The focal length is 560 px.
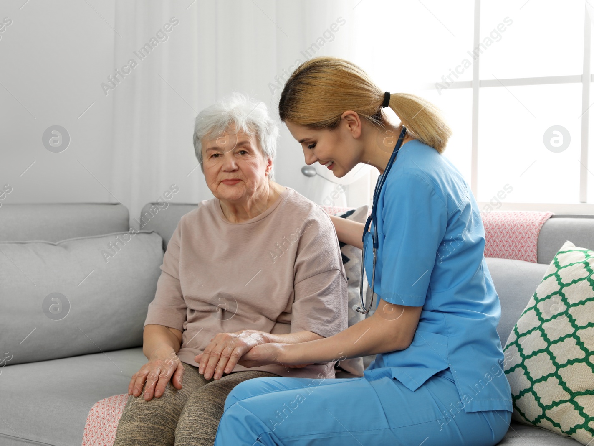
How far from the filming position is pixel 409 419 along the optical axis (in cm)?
110

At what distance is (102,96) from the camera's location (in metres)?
3.04

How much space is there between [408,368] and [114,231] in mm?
1707

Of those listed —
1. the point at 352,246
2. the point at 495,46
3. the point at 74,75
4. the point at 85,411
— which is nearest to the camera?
the point at 85,411

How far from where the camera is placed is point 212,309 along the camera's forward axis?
172 centimetres

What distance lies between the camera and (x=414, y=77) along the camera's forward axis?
2.50m

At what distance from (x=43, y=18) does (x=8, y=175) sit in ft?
2.60

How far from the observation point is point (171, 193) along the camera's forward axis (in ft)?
10.2

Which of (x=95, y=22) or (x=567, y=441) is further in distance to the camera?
(x=95, y=22)

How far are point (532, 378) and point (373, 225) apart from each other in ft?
1.73

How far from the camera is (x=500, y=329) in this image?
1.57 meters

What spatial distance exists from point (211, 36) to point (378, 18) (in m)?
0.95

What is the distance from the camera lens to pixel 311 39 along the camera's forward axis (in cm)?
269

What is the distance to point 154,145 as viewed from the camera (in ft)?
10.3

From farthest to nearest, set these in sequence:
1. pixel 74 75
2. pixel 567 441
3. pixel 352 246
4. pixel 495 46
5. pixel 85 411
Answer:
pixel 74 75, pixel 495 46, pixel 352 246, pixel 85 411, pixel 567 441

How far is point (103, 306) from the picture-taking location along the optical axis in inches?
80.3

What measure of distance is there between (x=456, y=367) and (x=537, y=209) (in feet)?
4.75

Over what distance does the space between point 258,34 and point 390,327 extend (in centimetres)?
211

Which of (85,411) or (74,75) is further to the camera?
(74,75)

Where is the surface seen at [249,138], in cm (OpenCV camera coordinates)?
(-15, -27, 175)

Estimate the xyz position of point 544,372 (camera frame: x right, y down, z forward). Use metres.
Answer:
(0.58, 0.35, 1.31)

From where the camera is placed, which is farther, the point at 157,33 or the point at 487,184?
the point at 157,33

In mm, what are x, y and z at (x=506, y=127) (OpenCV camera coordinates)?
(941, -426, 2486)
